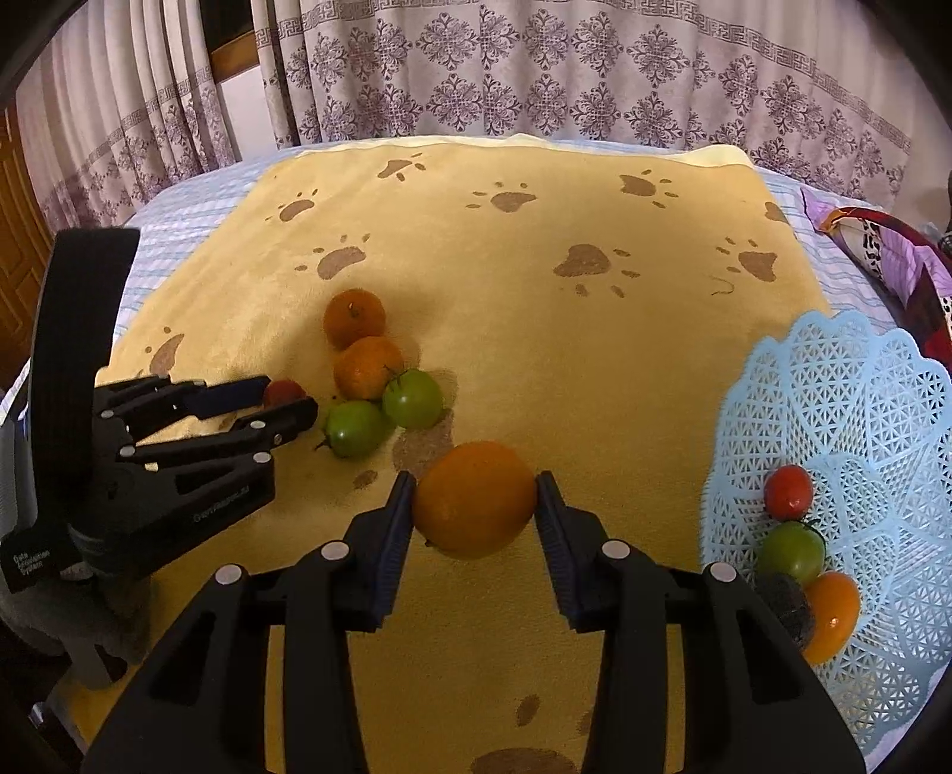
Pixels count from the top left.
Width of the large orange at (474, 501) please. In cm, please. Roughly is fine. Reply in plain English.
To fit around the large orange at (474, 501), the fingers should spread 4 cm.

If I'm looking through this camera, how far away is the blue checked sheet at (179, 218) in cm? Roughly is fine. Reply in plain English.
The z-distance from the camera to the blue checked sheet at (179, 218) is 41 cm.

